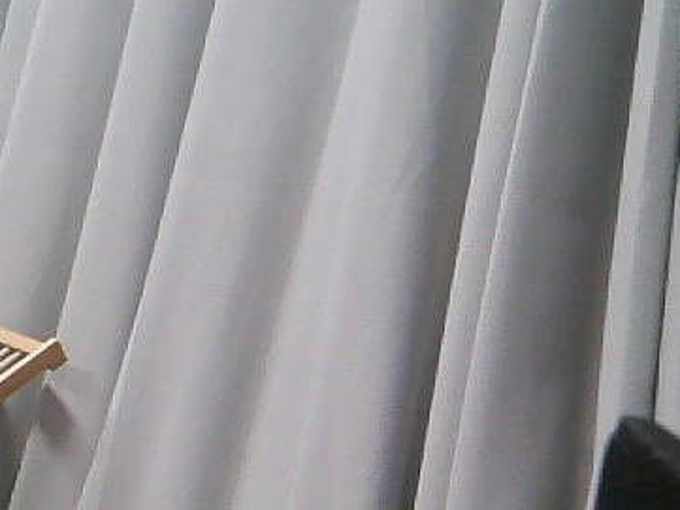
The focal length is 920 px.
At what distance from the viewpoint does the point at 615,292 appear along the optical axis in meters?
0.562

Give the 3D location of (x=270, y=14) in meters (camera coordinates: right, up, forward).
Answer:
(-0.061, 0.210, 0.797)

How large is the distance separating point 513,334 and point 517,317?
11 mm

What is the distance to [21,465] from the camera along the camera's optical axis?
930 millimetres

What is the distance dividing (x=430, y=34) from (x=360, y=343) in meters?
0.232

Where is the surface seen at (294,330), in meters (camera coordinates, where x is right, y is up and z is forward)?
(-0.039, -0.064, 0.784)

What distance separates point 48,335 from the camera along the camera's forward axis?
975 millimetres

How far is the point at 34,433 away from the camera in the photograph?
92.2 cm

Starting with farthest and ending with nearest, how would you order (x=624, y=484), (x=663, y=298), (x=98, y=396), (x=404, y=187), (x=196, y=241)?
(x=98, y=396)
(x=196, y=241)
(x=404, y=187)
(x=663, y=298)
(x=624, y=484)

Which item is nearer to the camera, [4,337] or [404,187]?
[404,187]

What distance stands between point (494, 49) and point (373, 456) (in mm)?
310

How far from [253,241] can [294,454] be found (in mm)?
184

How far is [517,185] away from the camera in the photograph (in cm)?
60.3

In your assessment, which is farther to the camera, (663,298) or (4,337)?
(4,337)

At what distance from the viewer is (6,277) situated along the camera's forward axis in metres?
1.000

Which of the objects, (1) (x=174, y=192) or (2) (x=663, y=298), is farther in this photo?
(1) (x=174, y=192)

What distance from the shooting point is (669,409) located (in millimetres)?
530

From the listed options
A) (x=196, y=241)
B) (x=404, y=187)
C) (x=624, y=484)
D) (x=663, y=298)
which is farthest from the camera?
(x=196, y=241)

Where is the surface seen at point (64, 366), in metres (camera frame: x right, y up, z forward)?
(-0.271, -0.109, 0.902)

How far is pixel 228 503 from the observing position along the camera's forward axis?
0.796m

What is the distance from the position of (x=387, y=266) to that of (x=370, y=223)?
36 mm

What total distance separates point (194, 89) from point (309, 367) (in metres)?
0.279

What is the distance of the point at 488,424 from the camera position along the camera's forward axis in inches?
23.45
